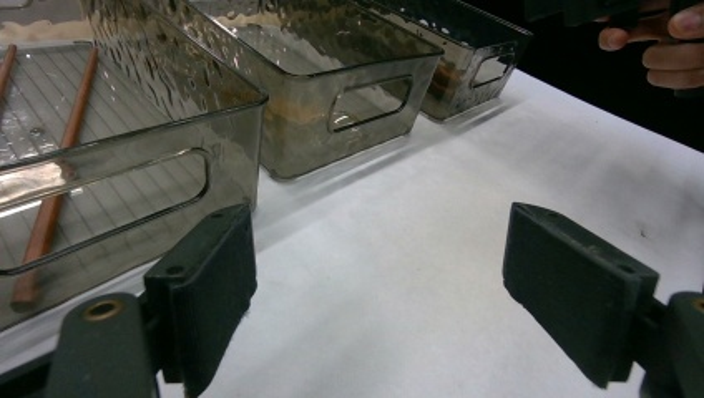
Question: depth from camera for pixel x=332, y=277
Measure in millimetres. Number only.
Answer: 195

Question: farther from camera: pixel x=585, y=168 or pixel x=215, y=169?
Answer: pixel x=585, y=168

Question: Pixel x=457, y=171: how much farther than pixel x=386, y=78? Measure in millimetres. Number only.
Answer: 54

Question: what is distance of pixel x=457, y=173 to the camera
Measure in millimetres. Number only.
Answer: 298

